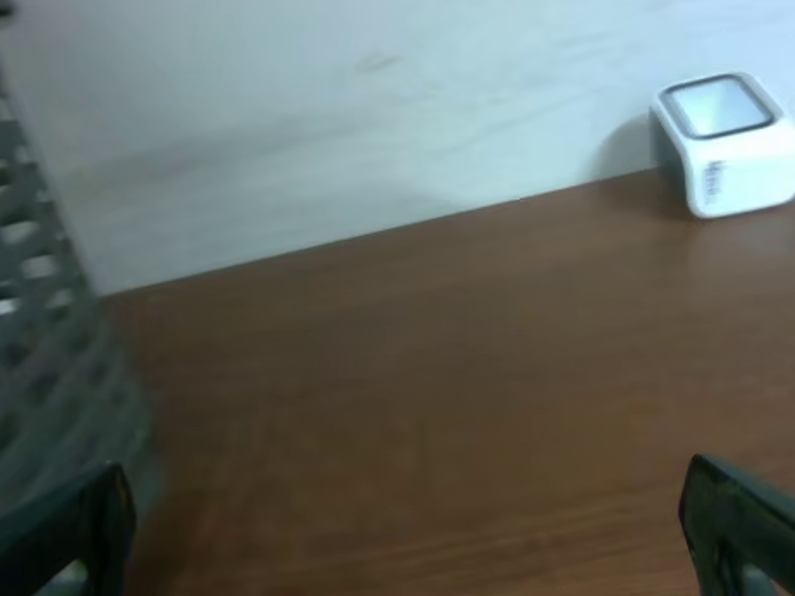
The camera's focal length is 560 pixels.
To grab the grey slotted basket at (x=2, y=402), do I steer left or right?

I'd say left.

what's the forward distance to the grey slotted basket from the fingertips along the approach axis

Roughly 4.8 inches ahead of the tips.

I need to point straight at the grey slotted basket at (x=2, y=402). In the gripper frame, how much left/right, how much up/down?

Go 7.0 inches to the left and 3.0 inches down.

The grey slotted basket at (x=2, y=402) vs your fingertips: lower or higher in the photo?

In the photo, the grey slotted basket at (x=2, y=402) appears higher than the fingertips.

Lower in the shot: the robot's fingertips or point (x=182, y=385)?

In the shot, the robot's fingertips appear lower than point (x=182, y=385).

